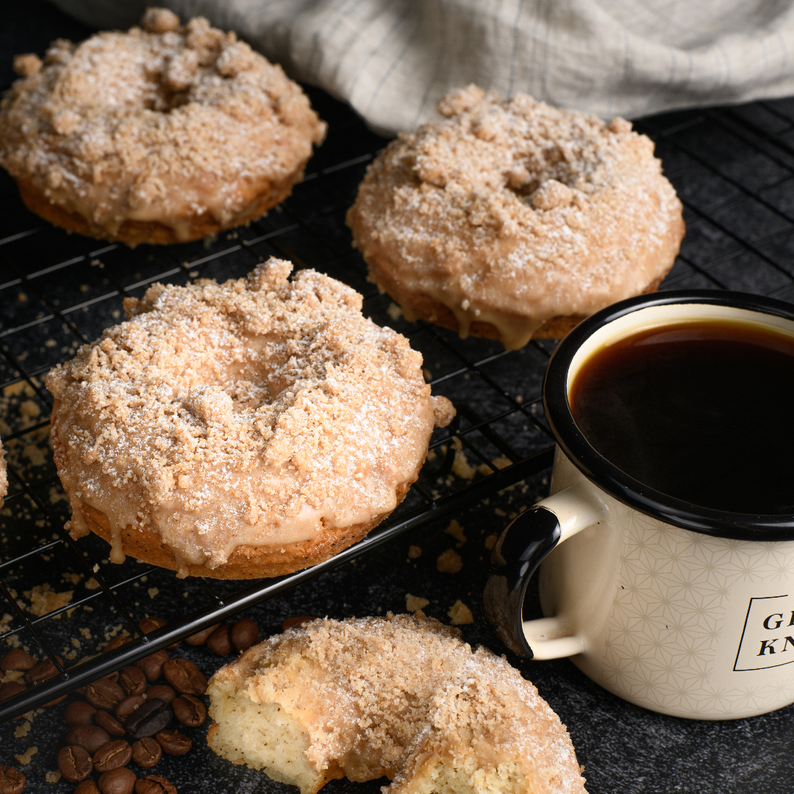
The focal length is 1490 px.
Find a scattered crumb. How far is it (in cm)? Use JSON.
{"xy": [46, 599], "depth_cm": 35.3}
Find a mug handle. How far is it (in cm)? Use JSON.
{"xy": [525, 564], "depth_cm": 29.9}
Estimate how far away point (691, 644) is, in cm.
30.9
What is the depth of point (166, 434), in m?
0.322
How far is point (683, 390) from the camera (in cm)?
32.3
